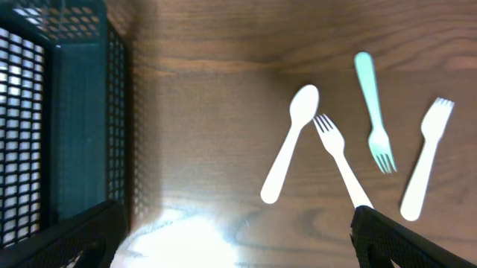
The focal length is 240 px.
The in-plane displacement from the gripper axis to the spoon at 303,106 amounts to 8.7 centimeters right and 3.0 centimeters down.
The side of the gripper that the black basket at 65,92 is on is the left.
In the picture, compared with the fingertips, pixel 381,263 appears lower.
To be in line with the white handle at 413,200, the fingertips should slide 22.5 centimeters right.
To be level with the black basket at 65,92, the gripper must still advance 23.7 centimeters.
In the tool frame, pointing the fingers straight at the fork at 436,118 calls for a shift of 26.0 centimeters right and 4.2 centimeters down.
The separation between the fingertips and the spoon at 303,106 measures 25.0 centimeters.
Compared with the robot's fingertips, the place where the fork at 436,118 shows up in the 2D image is higher.
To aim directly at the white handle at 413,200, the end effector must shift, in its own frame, down.
